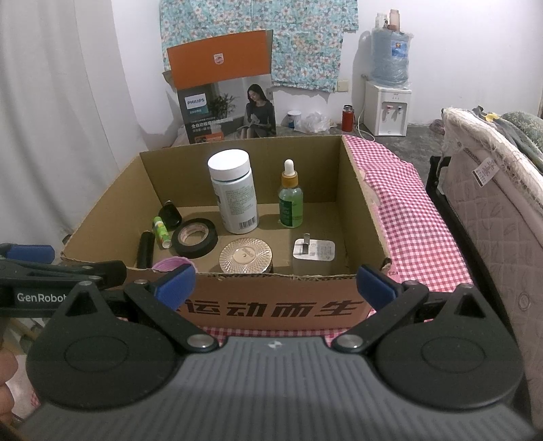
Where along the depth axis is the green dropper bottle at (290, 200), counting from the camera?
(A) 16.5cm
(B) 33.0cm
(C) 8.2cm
(B) 33.0cm
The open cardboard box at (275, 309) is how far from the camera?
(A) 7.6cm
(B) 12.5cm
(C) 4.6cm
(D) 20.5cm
(D) 20.5cm
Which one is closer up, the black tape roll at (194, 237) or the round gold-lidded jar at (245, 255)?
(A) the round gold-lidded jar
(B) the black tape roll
(A) the round gold-lidded jar
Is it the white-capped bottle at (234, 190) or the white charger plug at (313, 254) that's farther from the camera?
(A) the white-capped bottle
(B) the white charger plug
(A) the white-capped bottle
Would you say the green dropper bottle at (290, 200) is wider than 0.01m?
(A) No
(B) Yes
(B) Yes
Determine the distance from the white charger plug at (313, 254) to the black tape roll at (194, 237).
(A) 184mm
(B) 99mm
(A) 184mm
